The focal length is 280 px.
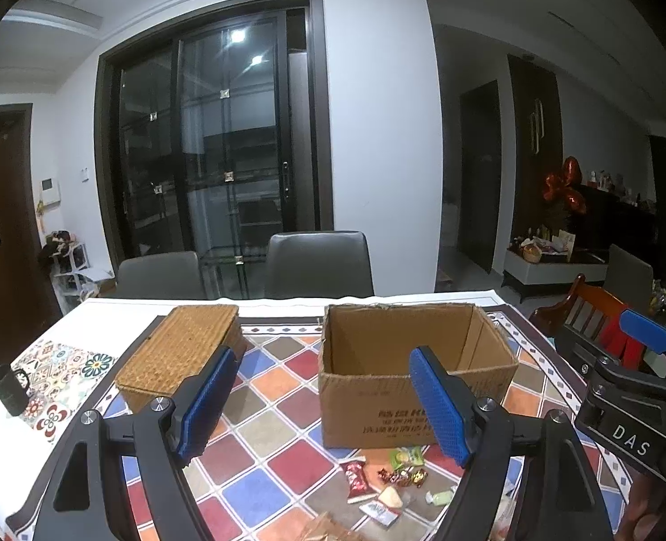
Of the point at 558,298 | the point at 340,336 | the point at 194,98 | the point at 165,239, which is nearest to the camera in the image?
the point at 340,336

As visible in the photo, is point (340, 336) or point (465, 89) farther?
point (465, 89)

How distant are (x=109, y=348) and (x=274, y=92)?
1.420 m

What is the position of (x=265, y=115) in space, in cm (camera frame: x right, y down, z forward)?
(-36.7, -86.1, 131.6)

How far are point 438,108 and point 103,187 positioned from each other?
2.140 meters

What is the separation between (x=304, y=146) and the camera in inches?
54.57

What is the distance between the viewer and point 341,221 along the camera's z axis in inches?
56.56

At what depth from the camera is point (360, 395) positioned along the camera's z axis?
0.268 m

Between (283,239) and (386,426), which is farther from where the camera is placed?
(283,239)

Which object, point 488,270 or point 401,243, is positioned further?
point 488,270

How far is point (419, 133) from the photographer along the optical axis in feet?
4.136

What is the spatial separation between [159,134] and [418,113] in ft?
5.111

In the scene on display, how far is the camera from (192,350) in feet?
1.267

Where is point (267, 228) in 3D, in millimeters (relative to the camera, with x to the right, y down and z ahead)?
(-383, -251, 1576)

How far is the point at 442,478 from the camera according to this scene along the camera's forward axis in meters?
0.259

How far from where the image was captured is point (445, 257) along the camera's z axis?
321.2 cm

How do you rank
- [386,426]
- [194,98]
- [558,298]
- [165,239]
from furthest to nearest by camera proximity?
[558,298]
[165,239]
[194,98]
[386,426]

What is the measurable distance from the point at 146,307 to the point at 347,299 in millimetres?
621

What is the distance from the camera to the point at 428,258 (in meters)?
1.516

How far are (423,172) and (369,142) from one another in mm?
327

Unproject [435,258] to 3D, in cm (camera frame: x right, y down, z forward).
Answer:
(59.2, -7.4, 151.4)

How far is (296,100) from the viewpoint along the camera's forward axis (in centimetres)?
129.8

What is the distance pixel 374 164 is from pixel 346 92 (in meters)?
0.415
